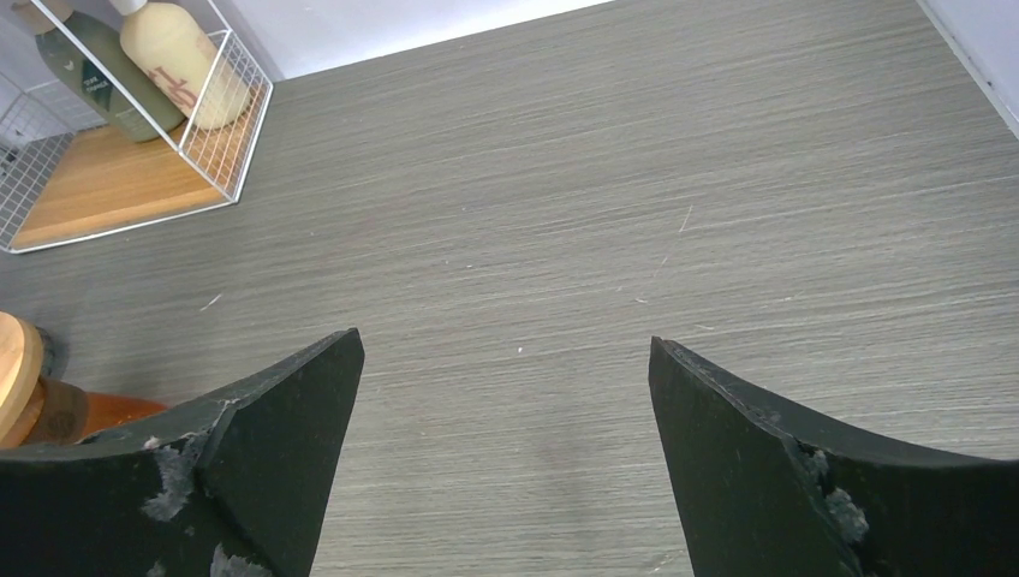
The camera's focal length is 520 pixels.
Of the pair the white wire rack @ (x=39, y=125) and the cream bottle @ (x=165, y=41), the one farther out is the white wire rack.
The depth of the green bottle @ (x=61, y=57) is 0.55 m.
